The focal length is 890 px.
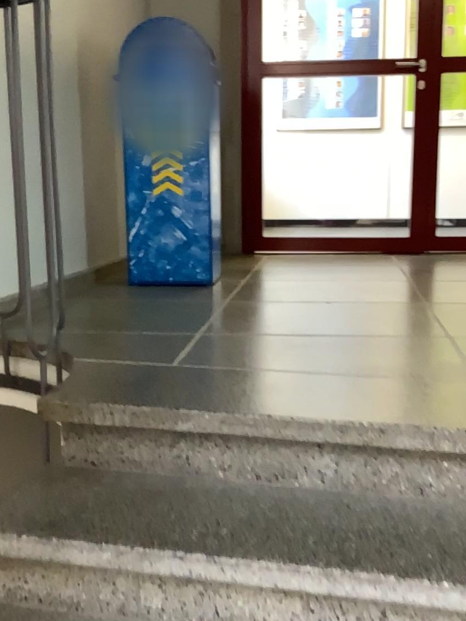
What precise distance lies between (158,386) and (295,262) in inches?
93.5

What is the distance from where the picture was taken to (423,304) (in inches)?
118

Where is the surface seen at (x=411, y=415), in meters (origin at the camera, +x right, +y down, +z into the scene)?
(0.35, 0.21, 1.74)

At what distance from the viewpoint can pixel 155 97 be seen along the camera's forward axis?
3.64 meters

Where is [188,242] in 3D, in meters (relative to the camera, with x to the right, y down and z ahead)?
(-0.19, -0.28, 3.69)

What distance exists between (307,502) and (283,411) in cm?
19

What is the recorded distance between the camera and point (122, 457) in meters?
1.89

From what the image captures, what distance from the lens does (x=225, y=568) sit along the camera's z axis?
1497mm

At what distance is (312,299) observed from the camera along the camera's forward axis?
3.14 metres

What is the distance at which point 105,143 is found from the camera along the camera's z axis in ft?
12.5

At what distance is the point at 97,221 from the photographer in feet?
12.4

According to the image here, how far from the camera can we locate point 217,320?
2.79 m

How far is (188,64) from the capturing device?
11.9 ft

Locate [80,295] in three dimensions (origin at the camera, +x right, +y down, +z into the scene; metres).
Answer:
(-0.57, -0.05, 3.34)
